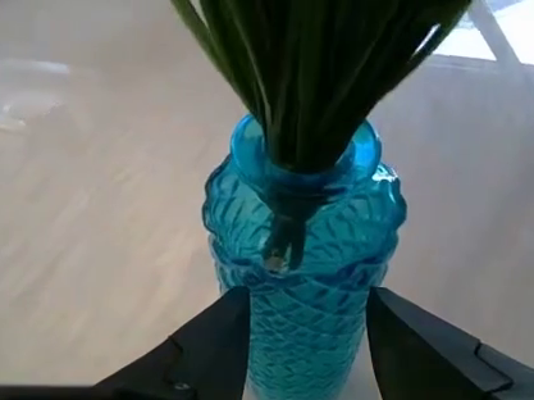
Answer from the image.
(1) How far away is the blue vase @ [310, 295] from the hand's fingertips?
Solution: 9 millimetres.
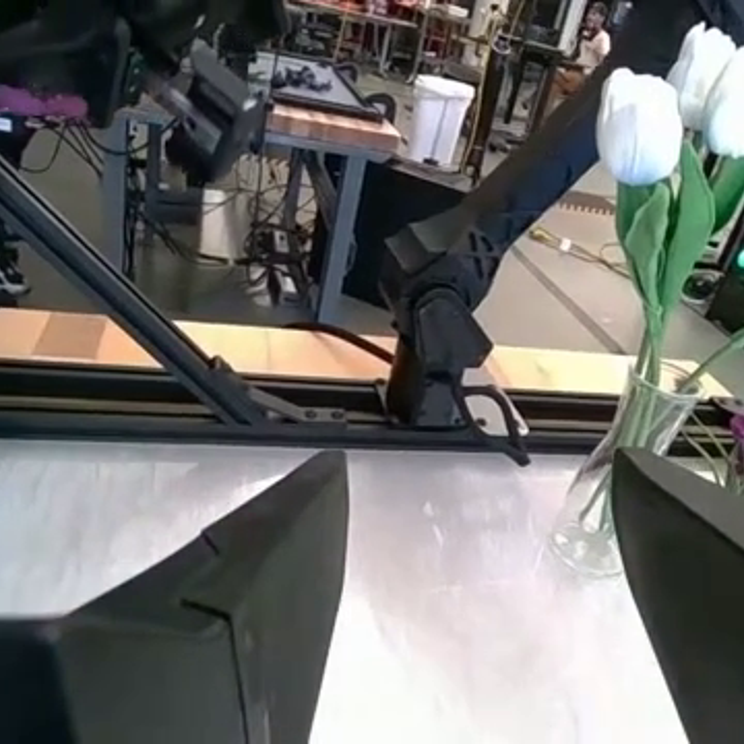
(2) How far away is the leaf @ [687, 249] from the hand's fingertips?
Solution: 258 millimetres.
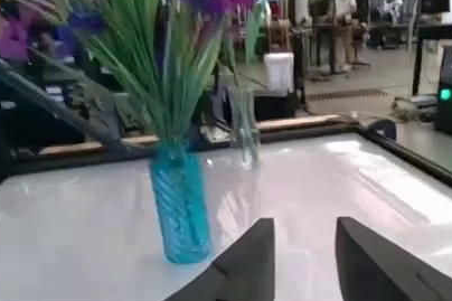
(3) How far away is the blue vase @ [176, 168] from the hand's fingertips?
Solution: 284 millimetres.
